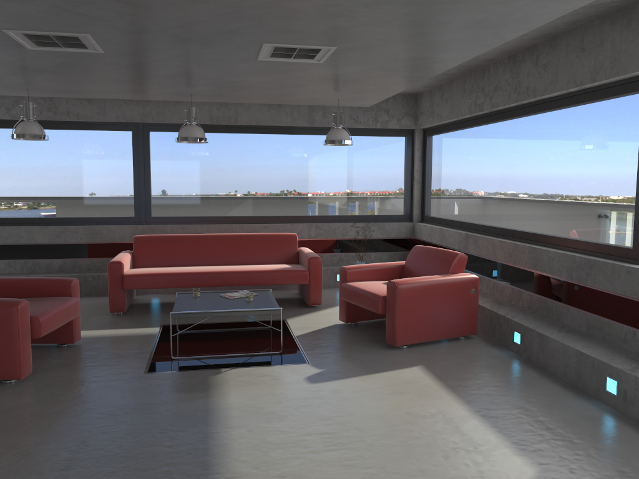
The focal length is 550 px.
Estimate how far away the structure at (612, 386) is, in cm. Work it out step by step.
Edges: (607, 376), (615, 395)
Actual size: about 15.1 cm
Size in the image = sqrt((615 - 607)^2 + (395 - 376)^2) = 21 px
Depth = focal length * actual size / size in the image = 550 * 15.1 / 21 = 395.5 cm
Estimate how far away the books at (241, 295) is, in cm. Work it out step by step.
Edges: (220, 296), (256, 293)
Actual size: about 37.3 cm
Size in the image = sqrt((256 - 220)^2 + (296 - 293)^2) = 36 px
Depth = focal length * actual size / size in the image = 550 * 37.3 / 36 = 569.9 cm
